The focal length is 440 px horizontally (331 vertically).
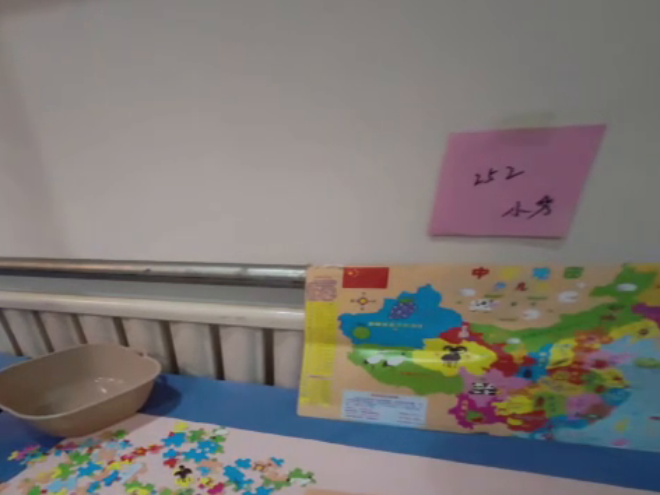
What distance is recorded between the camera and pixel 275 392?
2.065 feet

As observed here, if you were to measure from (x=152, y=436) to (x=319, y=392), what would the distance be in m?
0.235

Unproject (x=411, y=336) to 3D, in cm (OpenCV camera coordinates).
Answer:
(10.1, 14.4, 56.1)

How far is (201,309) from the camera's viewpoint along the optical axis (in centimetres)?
61.6

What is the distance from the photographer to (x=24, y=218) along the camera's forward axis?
0.714 metres

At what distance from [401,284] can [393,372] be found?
14.5 cm

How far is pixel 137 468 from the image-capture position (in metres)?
0.406

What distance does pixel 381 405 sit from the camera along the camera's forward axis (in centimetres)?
54.9

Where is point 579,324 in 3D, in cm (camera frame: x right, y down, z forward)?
(26.7, 11.7, 54.0)

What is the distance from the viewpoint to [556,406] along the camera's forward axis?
0.528m

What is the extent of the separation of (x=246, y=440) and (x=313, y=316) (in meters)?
0.227

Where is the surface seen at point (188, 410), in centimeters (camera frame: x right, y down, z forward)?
(-19.4, 29.8, 55.4)

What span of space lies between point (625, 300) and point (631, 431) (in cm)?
20.0

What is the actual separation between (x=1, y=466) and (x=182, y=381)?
0.307 meters

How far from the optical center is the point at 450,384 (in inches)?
21.27

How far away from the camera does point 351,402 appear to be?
0.551 meters

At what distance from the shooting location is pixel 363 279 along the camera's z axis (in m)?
0.562
